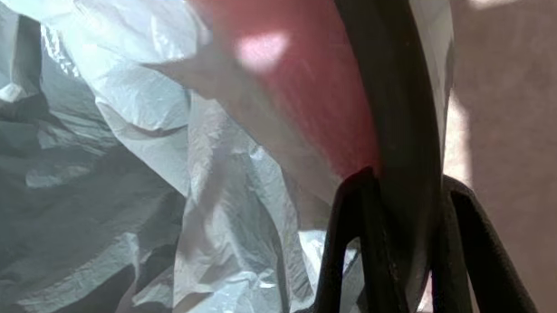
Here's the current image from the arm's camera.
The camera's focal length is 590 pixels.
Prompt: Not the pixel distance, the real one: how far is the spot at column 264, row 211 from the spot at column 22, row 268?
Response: 102 mm

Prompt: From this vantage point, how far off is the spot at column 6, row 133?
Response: 236 mm

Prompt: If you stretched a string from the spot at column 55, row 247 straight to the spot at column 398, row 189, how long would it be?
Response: 159 mm

